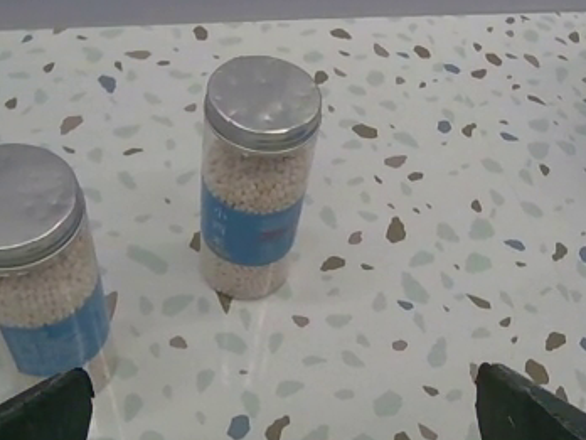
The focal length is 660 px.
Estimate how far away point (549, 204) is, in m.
0.52
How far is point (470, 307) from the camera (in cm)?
45.2
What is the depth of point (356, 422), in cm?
39.0
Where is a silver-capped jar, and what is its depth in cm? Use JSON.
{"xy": [263, 103], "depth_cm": 31.7}
